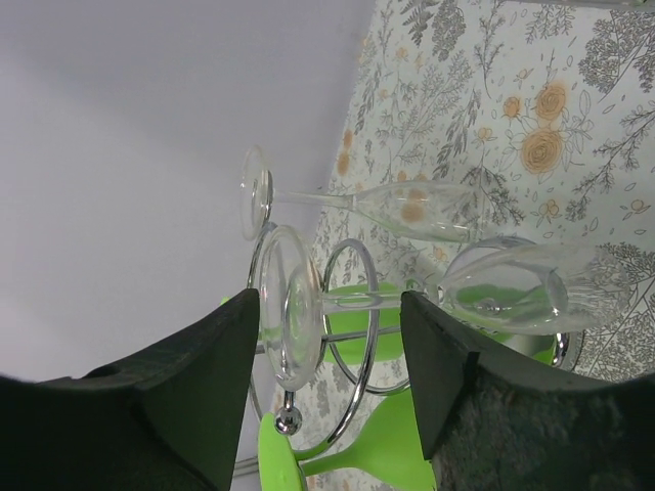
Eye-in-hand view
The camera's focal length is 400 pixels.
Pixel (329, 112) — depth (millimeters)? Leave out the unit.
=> 665
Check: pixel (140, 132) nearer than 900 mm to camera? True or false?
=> True
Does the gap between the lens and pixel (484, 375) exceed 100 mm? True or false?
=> False
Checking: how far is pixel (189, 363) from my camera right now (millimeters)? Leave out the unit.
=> 81
